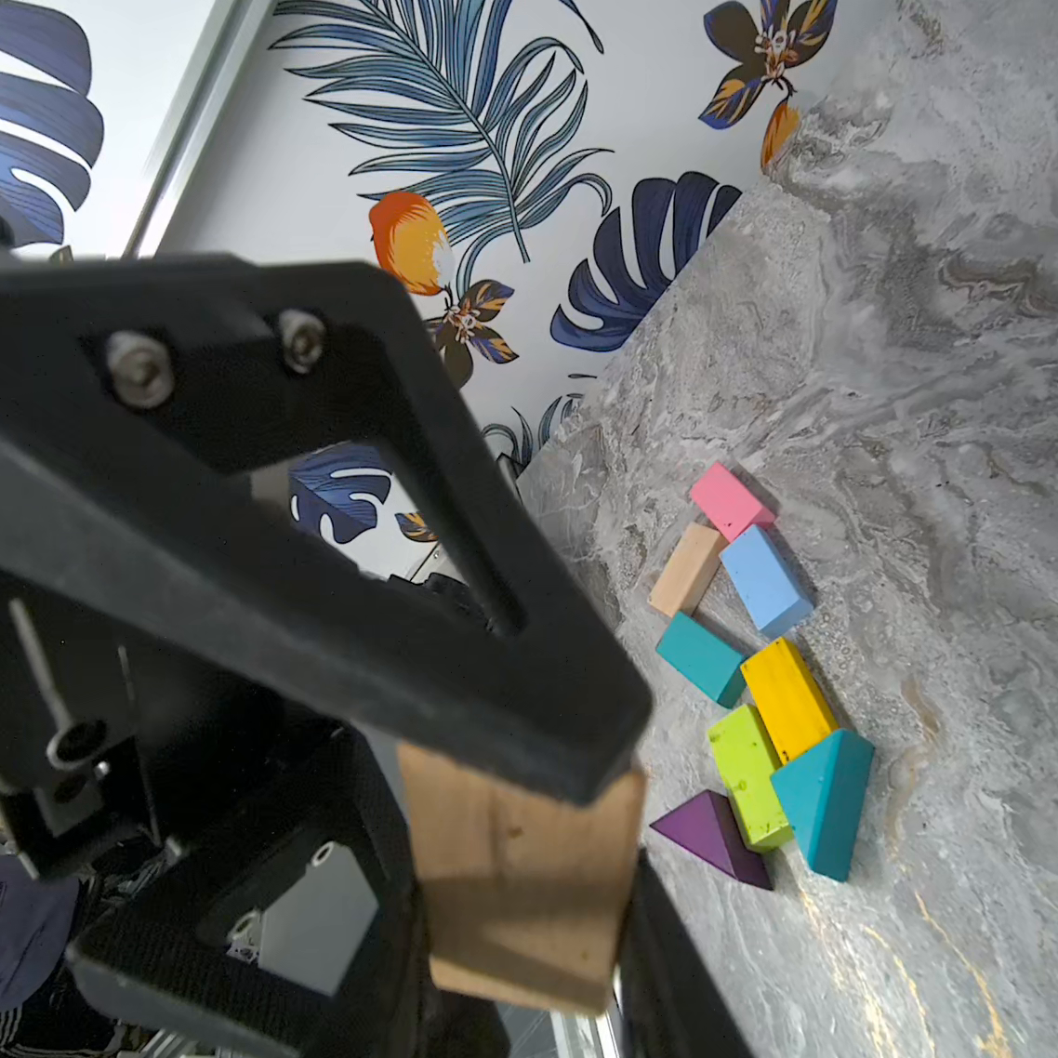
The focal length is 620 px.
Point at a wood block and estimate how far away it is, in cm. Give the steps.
Position in the image: (506, 919)
Endpoints: (417, 870), (629, 892)
Size in the image = √((629 − 417)² + (892 − 870)²) = 213 px
Physical size ≈ 2.7 cm
Distance = focal length × physical size / size in the image = 620 × 2.7 / 213 = 7.9 cm
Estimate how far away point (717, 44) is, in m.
0.54
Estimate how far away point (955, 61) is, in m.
0.42
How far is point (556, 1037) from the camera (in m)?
0.35
